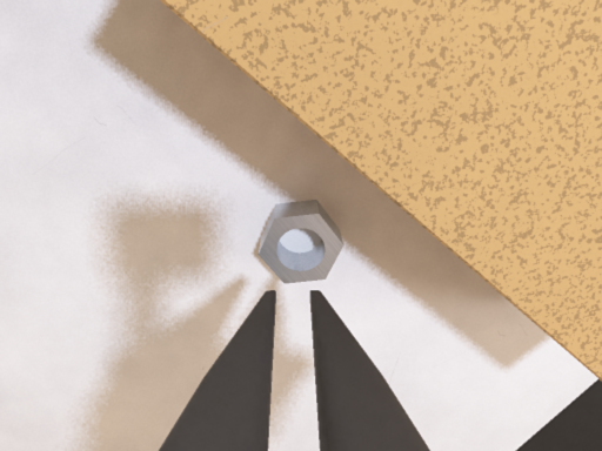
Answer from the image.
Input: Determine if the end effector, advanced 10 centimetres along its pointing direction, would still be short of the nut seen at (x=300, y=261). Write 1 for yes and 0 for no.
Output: 0
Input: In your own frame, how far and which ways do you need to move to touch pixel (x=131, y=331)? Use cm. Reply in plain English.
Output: The fingertips need to go 8 centimetres to the left, 6 centimetres down and 6 centimetres forward.
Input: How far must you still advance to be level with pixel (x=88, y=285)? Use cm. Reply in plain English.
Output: 6 centimetres more.
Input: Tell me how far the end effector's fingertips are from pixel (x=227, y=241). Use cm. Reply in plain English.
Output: Distance is 7 centimetres.
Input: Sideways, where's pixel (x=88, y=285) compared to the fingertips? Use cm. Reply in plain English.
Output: Around 10 centimetres to the left.
